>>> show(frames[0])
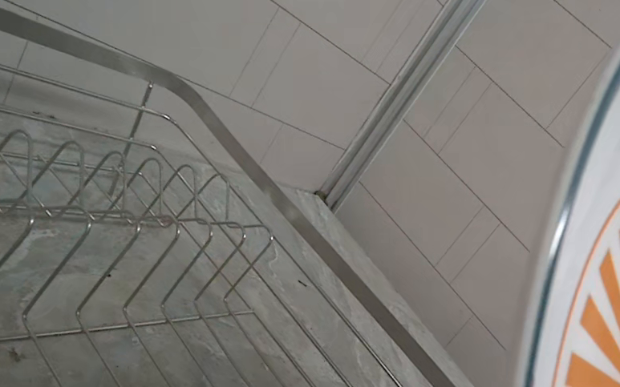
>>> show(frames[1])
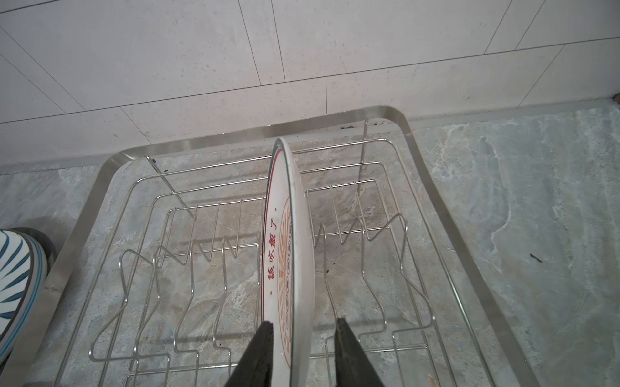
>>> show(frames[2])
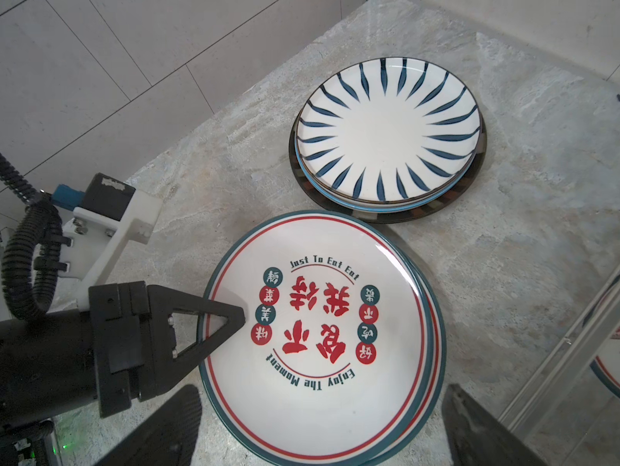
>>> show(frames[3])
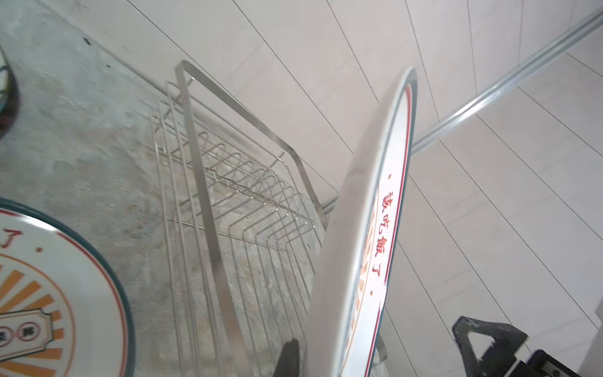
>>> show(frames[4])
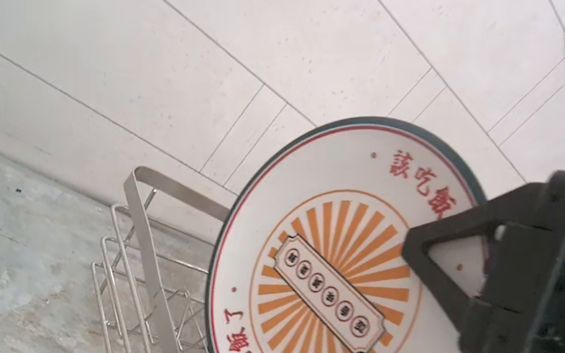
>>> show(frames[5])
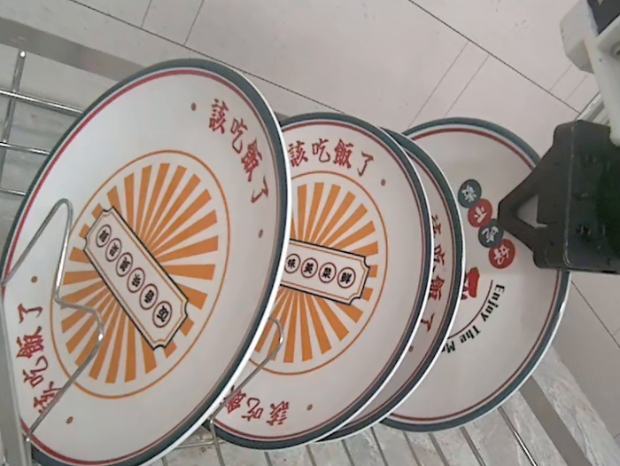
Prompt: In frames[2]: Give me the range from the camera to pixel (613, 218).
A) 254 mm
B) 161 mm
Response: A

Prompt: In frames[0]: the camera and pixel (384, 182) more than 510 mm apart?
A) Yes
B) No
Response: A

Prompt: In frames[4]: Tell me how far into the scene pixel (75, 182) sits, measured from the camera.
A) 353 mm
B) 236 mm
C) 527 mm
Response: C

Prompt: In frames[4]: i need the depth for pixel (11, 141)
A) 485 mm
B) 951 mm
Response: A

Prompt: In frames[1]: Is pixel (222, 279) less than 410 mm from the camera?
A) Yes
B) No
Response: A

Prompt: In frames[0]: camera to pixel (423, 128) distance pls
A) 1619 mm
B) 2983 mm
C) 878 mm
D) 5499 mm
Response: C

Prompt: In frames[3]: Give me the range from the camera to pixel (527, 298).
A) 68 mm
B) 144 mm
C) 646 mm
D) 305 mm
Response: C

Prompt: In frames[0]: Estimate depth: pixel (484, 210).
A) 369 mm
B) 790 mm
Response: B

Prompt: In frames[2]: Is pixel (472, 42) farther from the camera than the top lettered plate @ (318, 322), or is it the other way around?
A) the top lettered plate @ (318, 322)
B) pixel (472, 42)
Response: B

